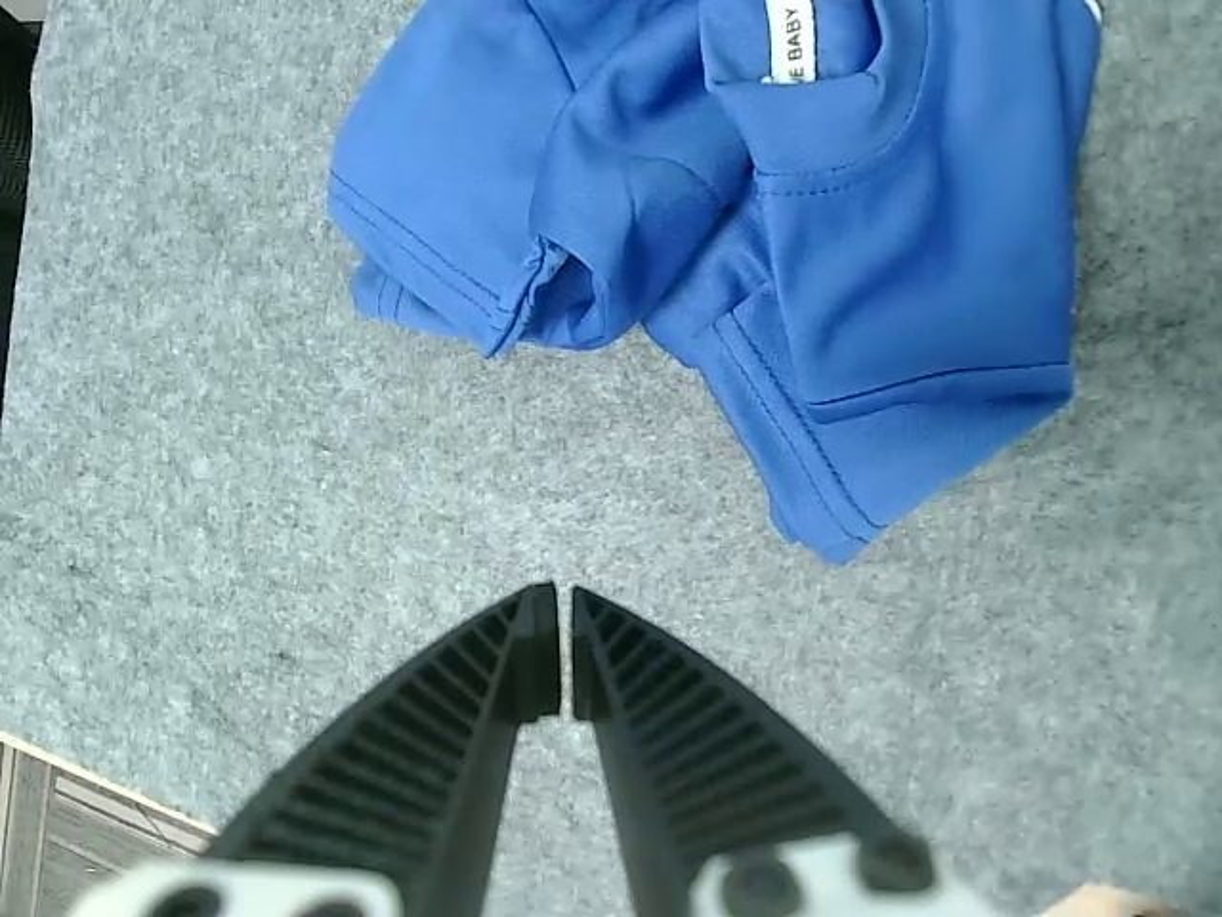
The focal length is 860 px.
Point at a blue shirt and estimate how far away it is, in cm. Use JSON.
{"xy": [823, 249], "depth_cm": 20.1}
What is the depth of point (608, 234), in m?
0.211
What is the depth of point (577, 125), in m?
0.221
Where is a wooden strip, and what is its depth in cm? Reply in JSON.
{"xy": [77, 841], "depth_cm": 122.6}
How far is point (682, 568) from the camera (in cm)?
27.3
